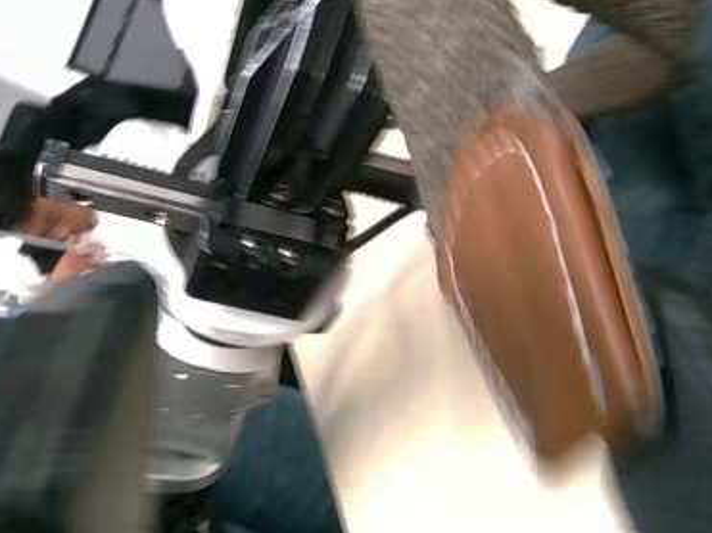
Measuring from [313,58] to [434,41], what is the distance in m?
0.066

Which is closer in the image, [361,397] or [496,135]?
[496,135]

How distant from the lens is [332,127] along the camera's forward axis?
16.9 centimetres

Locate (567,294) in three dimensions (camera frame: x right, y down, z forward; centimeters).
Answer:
(1.9, 0.2, 6.9)

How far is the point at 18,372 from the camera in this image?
0.221 ft

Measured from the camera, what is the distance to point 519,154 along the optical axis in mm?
70

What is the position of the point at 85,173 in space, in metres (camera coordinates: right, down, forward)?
(-0.074, -0.026, 0.200)

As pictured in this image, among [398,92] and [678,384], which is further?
[398,92]

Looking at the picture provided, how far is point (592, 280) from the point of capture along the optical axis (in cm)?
6.8

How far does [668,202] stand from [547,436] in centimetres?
17.6

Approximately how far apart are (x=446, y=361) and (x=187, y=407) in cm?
11.7

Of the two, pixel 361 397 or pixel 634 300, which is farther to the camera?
pixel 361 397

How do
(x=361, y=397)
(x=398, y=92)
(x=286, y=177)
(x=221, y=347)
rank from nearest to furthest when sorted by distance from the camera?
(x=398, y=92) → (x=286, y=177) → (x=221, y=347) → (x=361, y=397)

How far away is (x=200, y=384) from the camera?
27.5 centimetres

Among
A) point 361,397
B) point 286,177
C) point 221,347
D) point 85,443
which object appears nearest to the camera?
point 85,443

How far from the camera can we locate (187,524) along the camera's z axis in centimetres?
35.4

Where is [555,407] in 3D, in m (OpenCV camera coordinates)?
(0.019, 0.013, 0.074)

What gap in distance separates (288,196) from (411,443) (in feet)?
0.609

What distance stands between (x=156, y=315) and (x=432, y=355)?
0.896 feet

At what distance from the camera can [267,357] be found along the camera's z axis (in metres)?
0.274

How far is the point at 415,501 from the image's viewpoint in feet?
1.057

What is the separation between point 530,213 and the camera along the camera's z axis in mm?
69

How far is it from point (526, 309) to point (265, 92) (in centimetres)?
11.0
